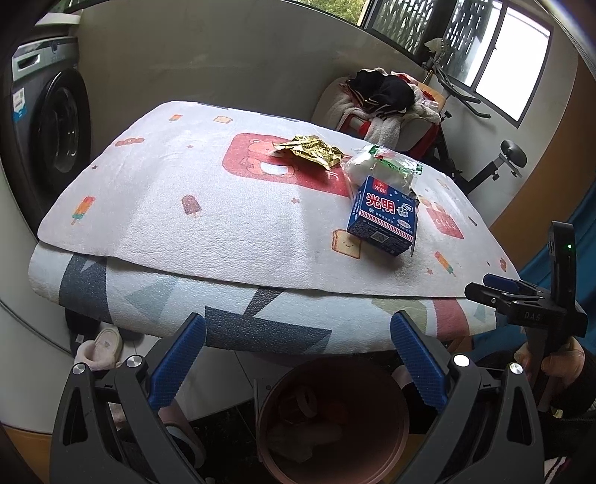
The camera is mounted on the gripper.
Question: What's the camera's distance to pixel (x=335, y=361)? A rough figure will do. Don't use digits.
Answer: three hundred fifty-two millimetres

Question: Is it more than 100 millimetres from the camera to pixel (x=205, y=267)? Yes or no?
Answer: yes

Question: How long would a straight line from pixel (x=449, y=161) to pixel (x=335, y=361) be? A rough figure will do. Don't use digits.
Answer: one thousand three hundred seventeen millimetres

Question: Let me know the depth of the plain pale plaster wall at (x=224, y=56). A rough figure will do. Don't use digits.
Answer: seven hundred forty-nine millimetres

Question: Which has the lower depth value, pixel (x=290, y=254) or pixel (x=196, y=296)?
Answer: pixel (x=196, y=296)

